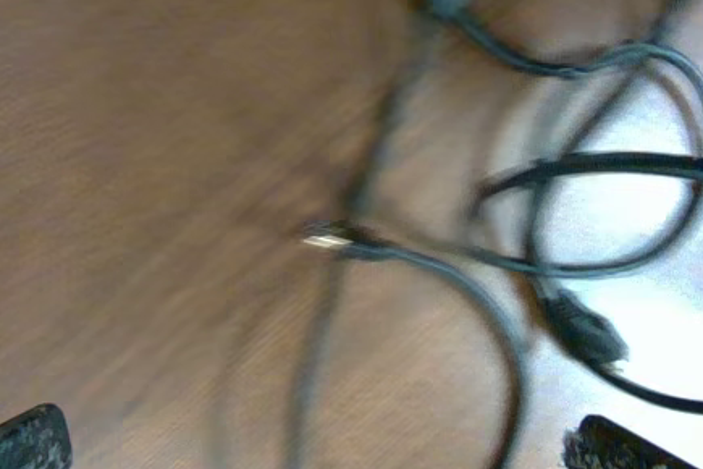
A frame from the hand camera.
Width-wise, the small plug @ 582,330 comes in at 0.9 inches.
